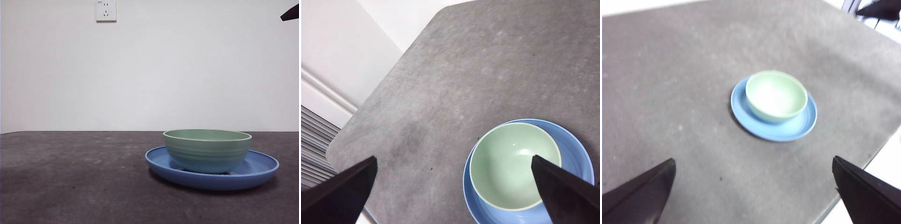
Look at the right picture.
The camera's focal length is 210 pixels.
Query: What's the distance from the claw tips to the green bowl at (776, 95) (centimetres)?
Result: The gap is 41.9 centimeters.
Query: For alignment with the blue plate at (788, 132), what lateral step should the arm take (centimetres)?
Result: Looks like 7.2 centimeters right.
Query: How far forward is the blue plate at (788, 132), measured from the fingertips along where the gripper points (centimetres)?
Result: 30.8 centimeters ahead.
